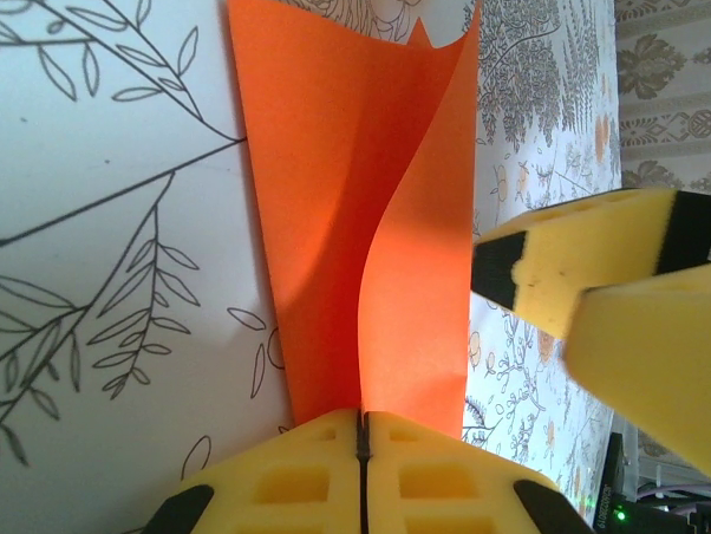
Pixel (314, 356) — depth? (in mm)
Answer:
about 94 mm
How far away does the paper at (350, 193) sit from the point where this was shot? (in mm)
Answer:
about 99 mm
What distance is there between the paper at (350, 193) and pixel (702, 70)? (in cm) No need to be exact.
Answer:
about 57 cm
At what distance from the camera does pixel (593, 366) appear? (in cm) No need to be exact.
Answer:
about 7 cm
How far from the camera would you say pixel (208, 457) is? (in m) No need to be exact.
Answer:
about 0.08 m
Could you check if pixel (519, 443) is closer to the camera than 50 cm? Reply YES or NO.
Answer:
YES
